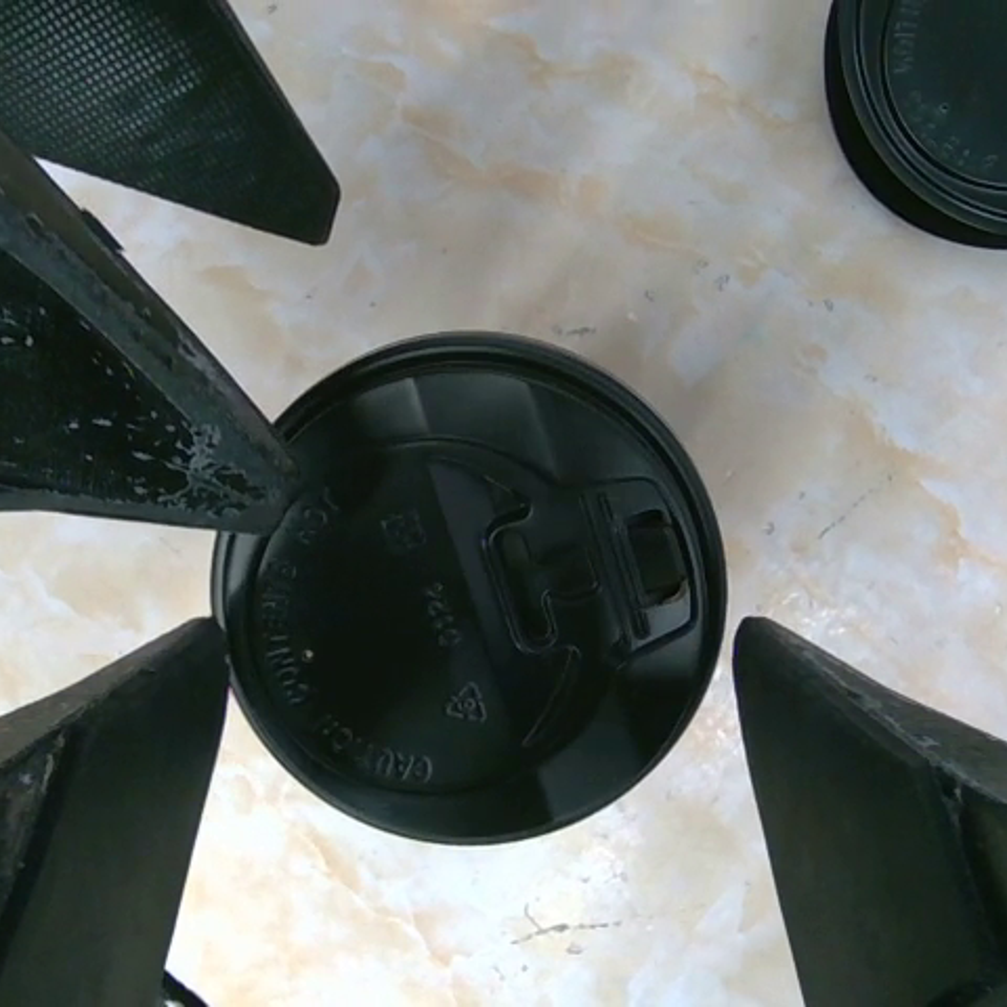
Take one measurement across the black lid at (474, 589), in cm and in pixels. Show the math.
Actual size ≈ 8.1 cm
Edge pixels: (363, 818), (585, 364)
Size in pixels = sqrt((585 - 363)^2 + (818 - 364)^2) = 505 px
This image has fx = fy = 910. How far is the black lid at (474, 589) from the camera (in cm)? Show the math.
Distance = focal length * actual size / size in pixels = 910 * 8.1 / 505 = 14.6 cm
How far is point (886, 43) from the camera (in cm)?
18.8
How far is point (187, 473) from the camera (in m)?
0.108
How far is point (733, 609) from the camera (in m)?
0.249
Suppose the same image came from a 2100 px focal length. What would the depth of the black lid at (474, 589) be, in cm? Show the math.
Distance = focal length * actual size / size in pixels = 2100 * 8.1 / 505 = 33.7 cm
